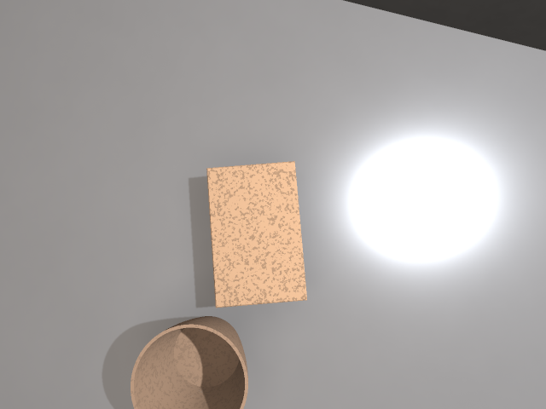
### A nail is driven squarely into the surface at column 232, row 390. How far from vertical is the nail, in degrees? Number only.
80

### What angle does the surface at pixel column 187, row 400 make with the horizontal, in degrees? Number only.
80

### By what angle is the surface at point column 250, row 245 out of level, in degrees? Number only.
0

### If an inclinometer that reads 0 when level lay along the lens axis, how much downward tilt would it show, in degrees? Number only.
85

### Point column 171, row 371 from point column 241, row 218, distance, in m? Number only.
0.13

